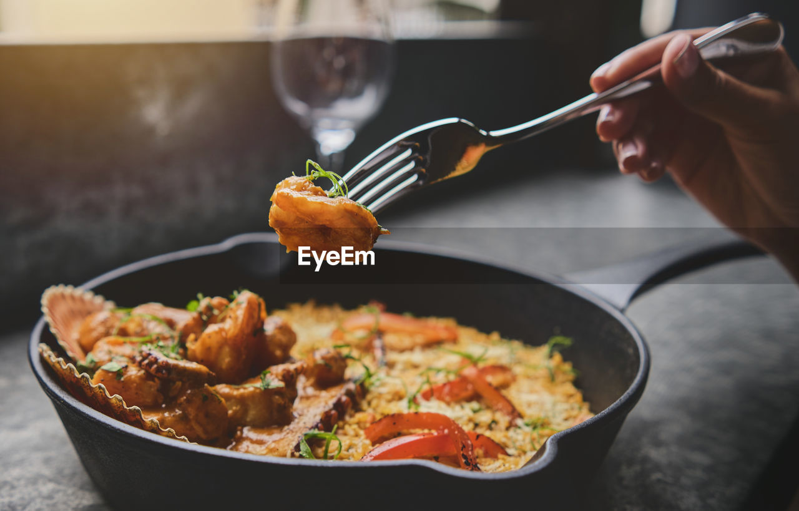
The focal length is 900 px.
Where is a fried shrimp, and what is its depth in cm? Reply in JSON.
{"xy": [319, 218], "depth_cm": 33.4}
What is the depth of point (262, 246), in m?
0.475
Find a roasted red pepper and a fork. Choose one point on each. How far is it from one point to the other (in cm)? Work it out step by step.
Roasted red pepper: pixel (431, 447), depth ~ 34.8 cm
Fork: pixel (472, 140), depth ~ 36.5 cm
Gap in the image plane ~ 12.2 cm
Depth gap = 36.5 - 34.8 = 1.7 cm
Distance = sqrt(gap in the image plane**2 + depth gap**2) = sqrt(12.2**2 + 1.7**2) = 12.3 cm
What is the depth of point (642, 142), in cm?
46.7
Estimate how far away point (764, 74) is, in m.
0.445
